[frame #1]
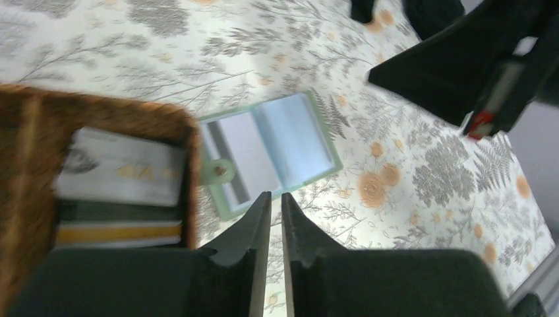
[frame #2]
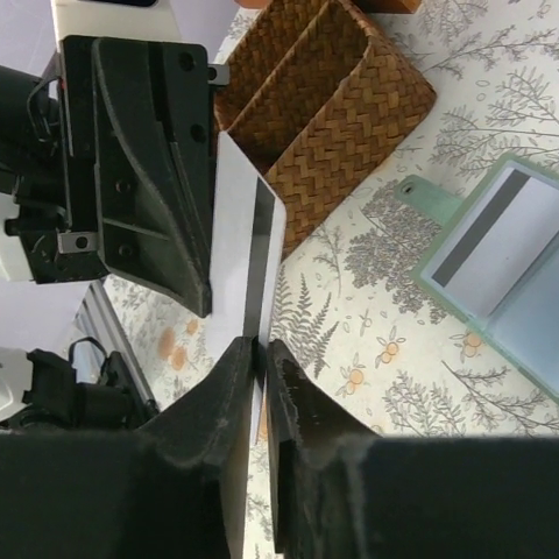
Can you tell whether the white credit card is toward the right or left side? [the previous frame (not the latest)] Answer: left
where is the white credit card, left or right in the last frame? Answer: right
